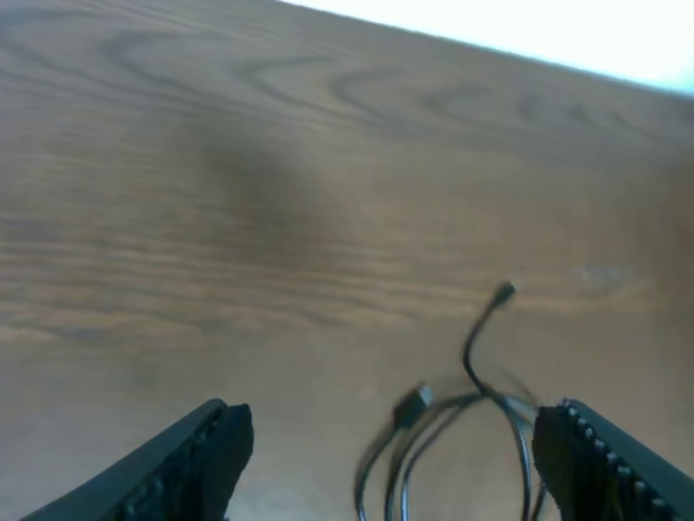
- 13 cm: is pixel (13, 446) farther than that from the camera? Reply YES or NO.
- YES
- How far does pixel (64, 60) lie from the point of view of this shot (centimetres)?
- 40.9 cm
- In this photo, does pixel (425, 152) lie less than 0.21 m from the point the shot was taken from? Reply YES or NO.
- NO
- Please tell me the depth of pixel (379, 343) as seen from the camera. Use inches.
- 15.8 in
